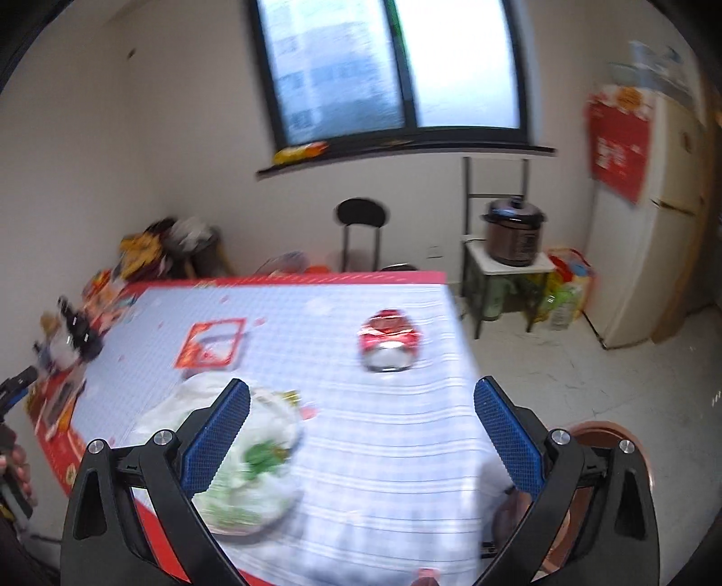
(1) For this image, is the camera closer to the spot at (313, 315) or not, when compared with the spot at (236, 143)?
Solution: Yes.
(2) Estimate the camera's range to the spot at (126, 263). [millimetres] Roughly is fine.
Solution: 1033 mm.
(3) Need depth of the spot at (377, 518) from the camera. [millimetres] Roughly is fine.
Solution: 252 mm.
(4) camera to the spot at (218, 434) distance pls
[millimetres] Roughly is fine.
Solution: 79 mm.
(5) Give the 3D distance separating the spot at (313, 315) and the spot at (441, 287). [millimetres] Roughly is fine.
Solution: 282 mm.
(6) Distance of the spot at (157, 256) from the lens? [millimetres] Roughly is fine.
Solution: 1141 mm.
